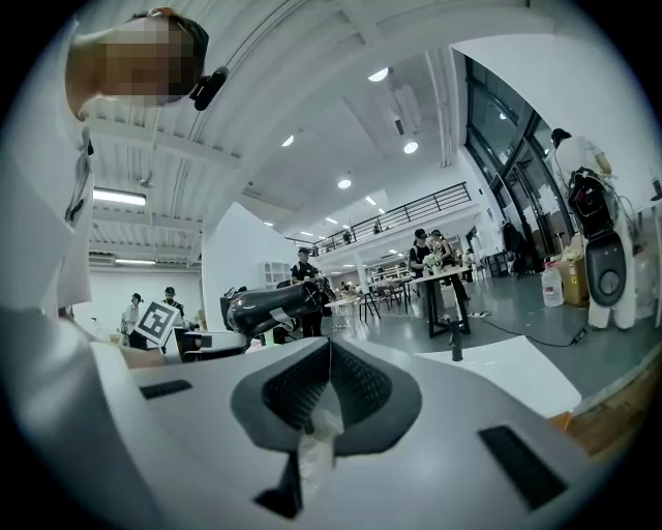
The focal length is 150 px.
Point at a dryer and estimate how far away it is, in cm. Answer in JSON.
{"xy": [271, 305], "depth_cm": 22.4}
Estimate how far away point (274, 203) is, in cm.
759.1
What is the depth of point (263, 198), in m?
7.06
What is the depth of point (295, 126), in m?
1.23
